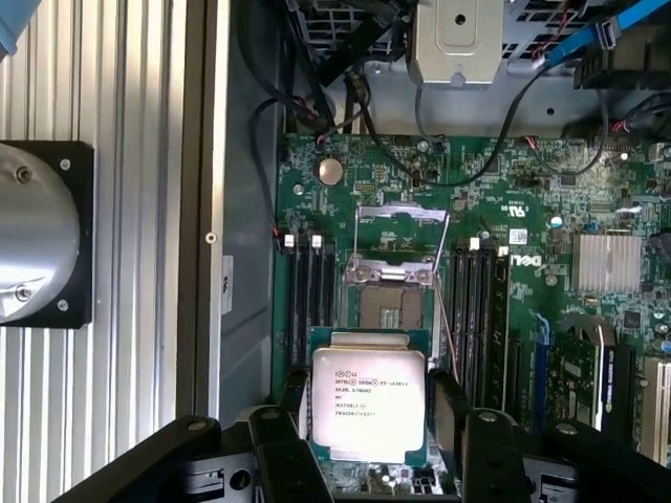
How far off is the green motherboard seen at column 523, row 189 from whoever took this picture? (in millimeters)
309 mm.
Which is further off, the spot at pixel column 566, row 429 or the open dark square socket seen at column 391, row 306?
The open dark square socket seen at column 391, row 306.
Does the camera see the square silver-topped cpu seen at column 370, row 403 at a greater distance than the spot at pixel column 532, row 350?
Nope.
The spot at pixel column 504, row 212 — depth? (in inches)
12.3 in.
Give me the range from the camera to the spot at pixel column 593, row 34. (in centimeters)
20.2 cm.
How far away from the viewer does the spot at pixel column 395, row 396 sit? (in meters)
0.141 m.
